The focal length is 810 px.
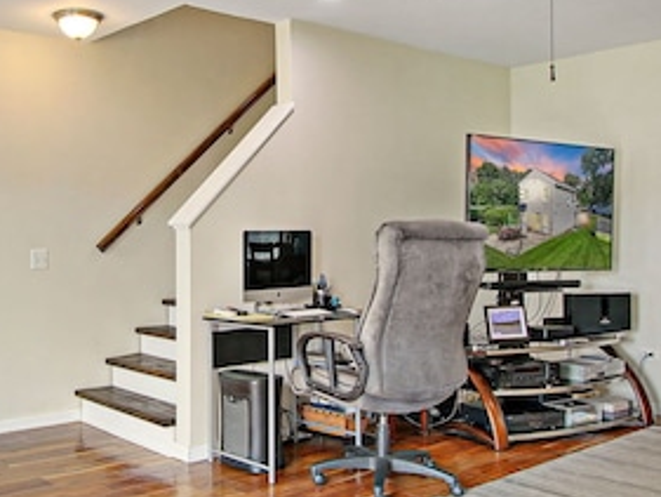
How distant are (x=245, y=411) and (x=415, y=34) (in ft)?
8.38

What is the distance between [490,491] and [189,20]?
3.35 metres

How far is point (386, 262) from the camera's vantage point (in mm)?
3410

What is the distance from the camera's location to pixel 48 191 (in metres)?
4.58

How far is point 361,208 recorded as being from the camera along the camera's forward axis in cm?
505

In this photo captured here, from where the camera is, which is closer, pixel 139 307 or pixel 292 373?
pixel 292 373

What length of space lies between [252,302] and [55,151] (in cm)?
151

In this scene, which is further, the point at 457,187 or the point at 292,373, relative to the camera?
the point at 457,187

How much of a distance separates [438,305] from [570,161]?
2054 mm

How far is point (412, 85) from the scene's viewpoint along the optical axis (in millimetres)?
5422

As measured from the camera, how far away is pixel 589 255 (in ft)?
17.8

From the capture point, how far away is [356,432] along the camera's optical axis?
4174mm

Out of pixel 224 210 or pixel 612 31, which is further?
pixel 612 31

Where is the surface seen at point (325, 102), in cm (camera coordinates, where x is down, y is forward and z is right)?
(-86, 480, -4)

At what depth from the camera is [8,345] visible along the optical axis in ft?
14.5

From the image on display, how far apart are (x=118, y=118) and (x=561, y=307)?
10.2ft

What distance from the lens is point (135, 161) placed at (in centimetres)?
498

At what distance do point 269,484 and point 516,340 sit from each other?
71.6 inches

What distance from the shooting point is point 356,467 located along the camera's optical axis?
12.6 feet

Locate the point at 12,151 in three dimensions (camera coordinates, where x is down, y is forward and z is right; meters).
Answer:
(-0.55, 4.42, -1.82)

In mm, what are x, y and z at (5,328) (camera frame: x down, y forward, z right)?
(464, 4422, -1858)
